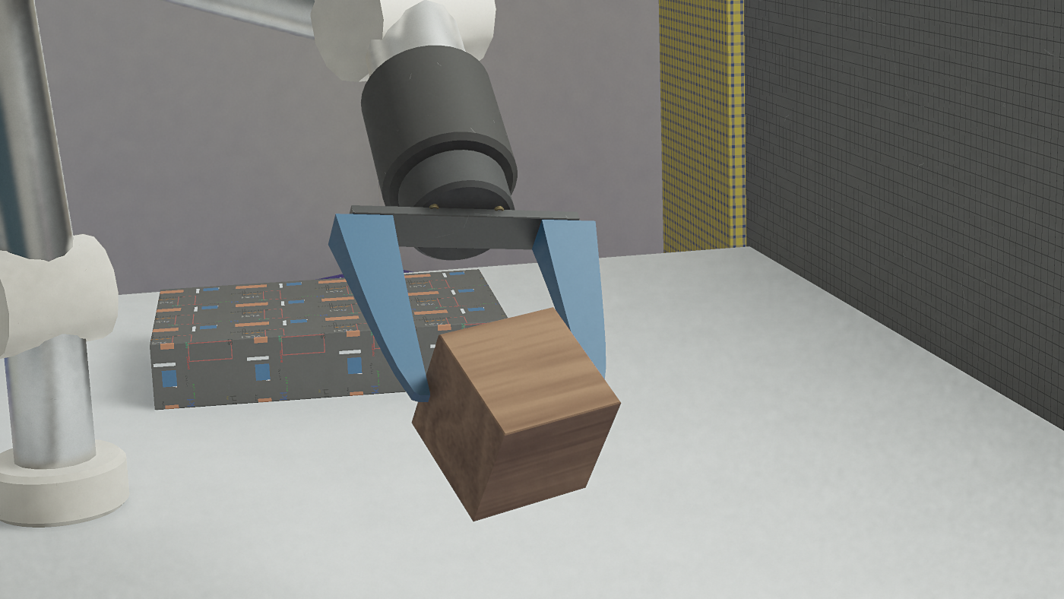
Depth comparison of the cube @ <514, 412> and the box @ <296, 338>: the farther is the box.
The camera sees point <424, 597> at a depth of 1.12 m.
Depth comparison of point <121, 511> and point <371, 366>: the farther is point <371, 366>.
distance from point <518, 166> to the box @ <296, 338> is roughly 4.34 m
Point <945, 513> is at a depth of 1.23 m.
distance from the cube @ <514, 412> to point <261, 381> is roughly 0.73 m
Ranking point <518, 166> and point <261, 381> by depth, the farther comes out as point <518, 166>.
From the lens, point <916, 308> is about 1.65 m away.
